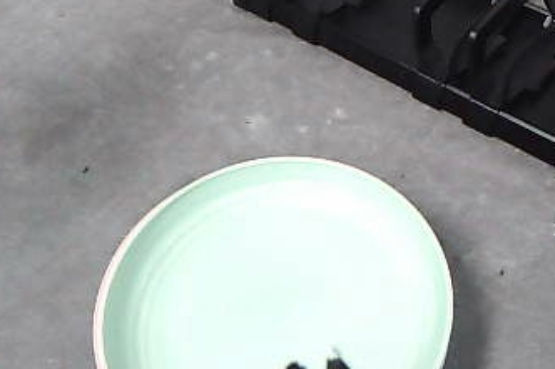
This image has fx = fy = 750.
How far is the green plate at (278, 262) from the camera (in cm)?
42.8
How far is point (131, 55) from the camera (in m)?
0.61
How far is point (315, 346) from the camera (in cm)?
43.9
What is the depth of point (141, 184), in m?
0.54
